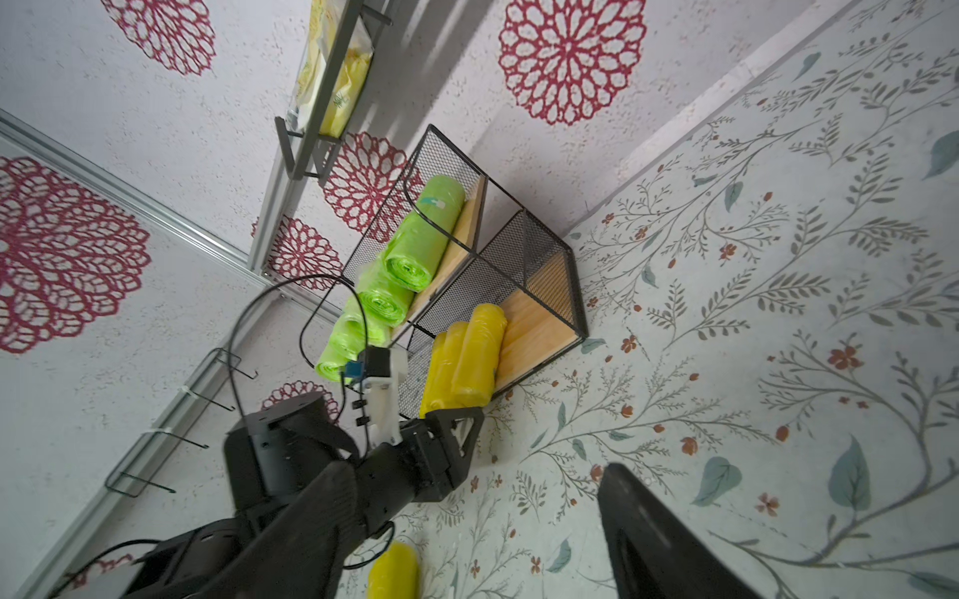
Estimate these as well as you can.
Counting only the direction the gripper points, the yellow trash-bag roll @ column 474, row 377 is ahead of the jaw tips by 0.276 metres.
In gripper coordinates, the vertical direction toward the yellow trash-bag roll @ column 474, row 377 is down.
